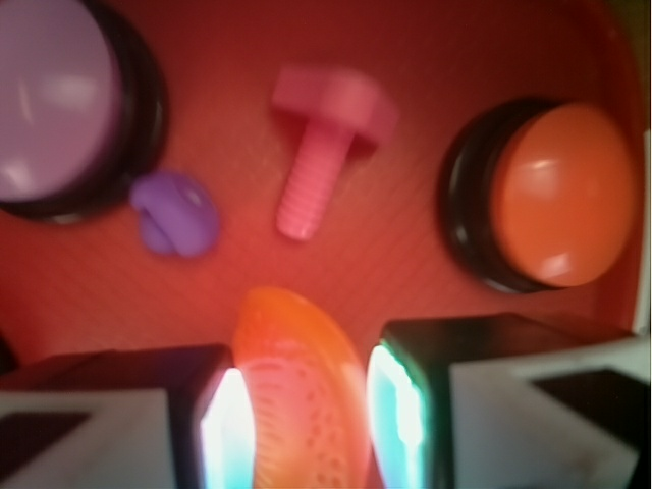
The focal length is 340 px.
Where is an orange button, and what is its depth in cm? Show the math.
Location: (564, 182)
Opposite edges: (559, 286), (568, 104)
Size in pixels = √((568 - 559)² + (286 - 104)²) = 182 px
Actual size ≈ 7.1 cm
Distance from the camera = focal length × actual size / size in pixels = 340 × 7.1 / 182 = 13.3 cm
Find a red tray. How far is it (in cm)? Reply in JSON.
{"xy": [83, 287], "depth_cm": 13.6}
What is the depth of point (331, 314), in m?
0.152
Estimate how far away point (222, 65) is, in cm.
12.9
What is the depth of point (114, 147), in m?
0.110
